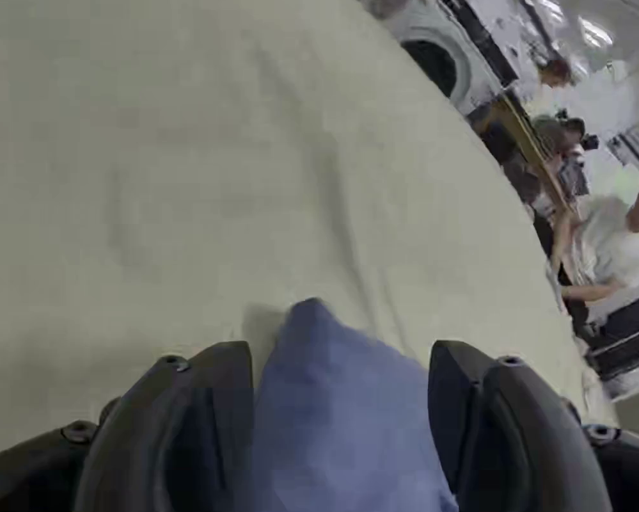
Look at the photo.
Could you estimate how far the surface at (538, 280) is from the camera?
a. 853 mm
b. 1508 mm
a
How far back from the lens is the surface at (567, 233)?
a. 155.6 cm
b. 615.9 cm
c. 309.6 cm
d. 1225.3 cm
a
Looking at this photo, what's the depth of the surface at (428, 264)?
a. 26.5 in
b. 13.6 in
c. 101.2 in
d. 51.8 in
b
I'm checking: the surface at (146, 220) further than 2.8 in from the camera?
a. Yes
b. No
a
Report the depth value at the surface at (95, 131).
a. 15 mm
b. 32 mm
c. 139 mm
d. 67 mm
c
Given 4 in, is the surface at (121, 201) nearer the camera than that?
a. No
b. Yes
a
